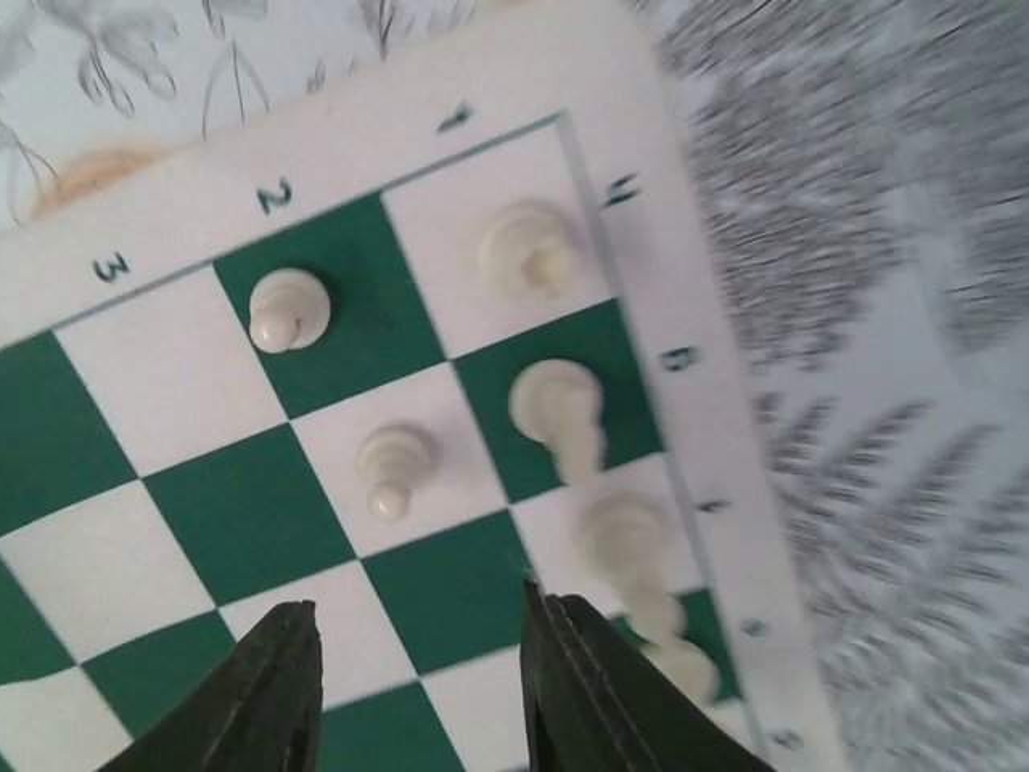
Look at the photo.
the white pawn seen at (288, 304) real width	16 mm
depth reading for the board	153 mm
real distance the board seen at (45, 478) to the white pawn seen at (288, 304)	71 mm
